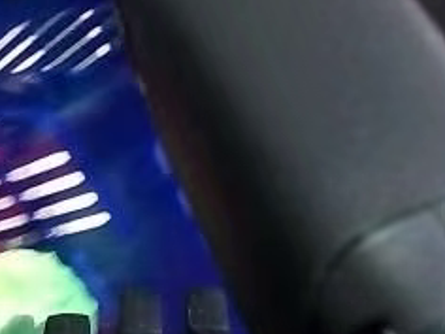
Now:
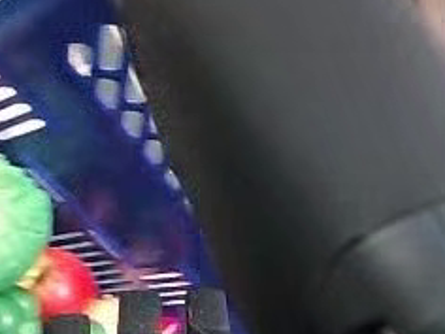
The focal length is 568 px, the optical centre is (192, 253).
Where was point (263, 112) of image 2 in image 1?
on the gripper
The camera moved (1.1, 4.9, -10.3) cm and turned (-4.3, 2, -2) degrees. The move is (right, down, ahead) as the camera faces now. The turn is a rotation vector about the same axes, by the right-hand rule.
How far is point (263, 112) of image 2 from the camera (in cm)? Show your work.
Same point in image 1: it moves with the camera, so can't triangulate
Depth by eye ≈ 6.4 cm
